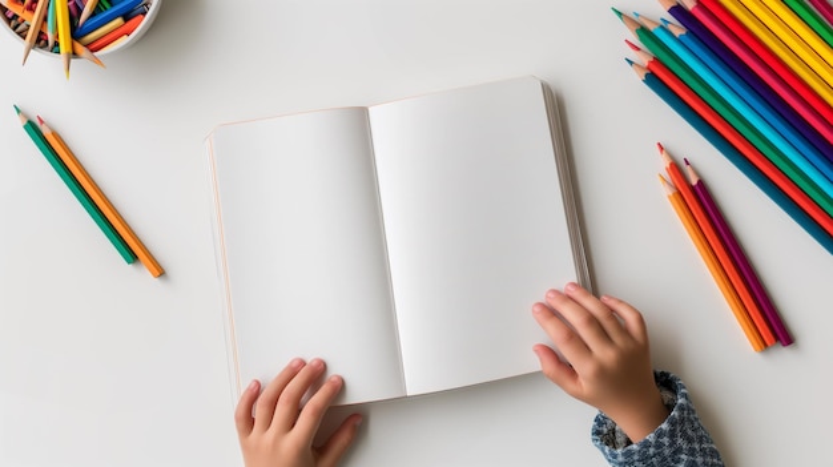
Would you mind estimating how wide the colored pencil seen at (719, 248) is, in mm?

9 millimetres.

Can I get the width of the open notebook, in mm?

266 millimetres.

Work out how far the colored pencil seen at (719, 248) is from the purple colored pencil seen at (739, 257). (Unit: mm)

17 millimetres.

